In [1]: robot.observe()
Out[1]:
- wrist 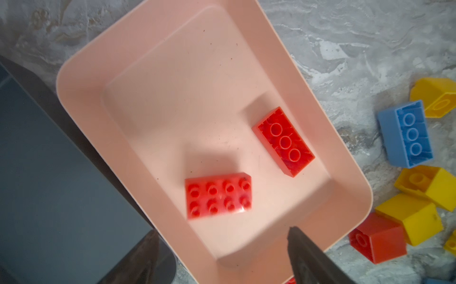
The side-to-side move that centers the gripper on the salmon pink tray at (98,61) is 0.113 metres to the left.
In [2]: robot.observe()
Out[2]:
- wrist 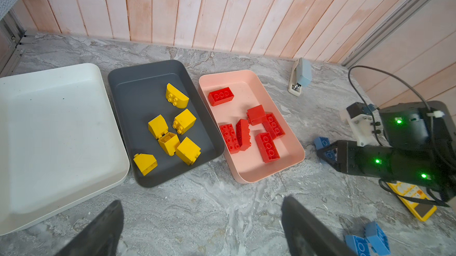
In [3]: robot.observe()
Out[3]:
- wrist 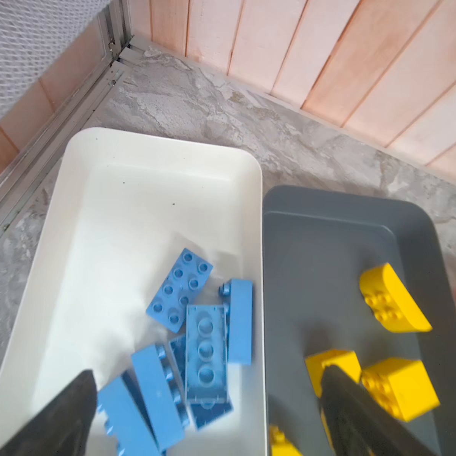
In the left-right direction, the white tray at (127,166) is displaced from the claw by 0.083 metres to the left.
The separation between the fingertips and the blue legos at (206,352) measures 0.115 metres.
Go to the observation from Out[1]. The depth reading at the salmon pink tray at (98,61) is 0.147 metres.
